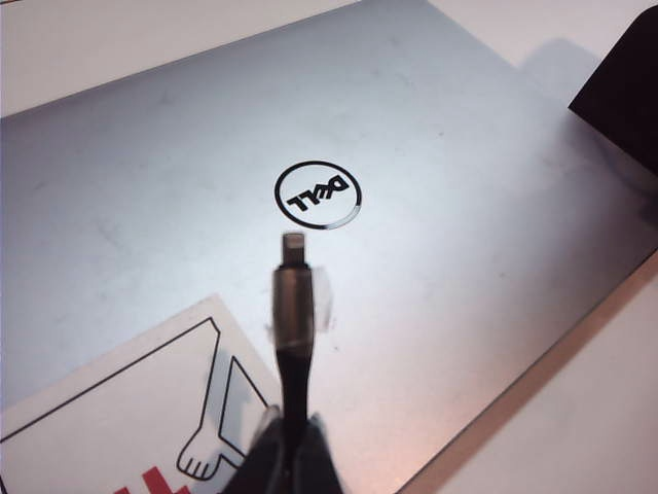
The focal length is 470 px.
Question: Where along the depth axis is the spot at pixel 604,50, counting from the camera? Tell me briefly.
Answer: The spot at pixel 604,50 sits about 350 mm away.

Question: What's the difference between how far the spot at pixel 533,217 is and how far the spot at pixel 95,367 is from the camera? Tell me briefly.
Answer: 63 mm.

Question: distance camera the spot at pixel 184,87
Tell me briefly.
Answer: Roughly 241 mm from the viewpoint.

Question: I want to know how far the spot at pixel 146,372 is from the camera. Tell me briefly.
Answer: The camera is 162 mm from the spot at pixel 146,372.

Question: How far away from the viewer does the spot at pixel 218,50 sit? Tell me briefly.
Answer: Approximately 260 mm.

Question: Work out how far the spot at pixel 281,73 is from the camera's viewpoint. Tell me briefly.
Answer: Somewhere near 257 mm.

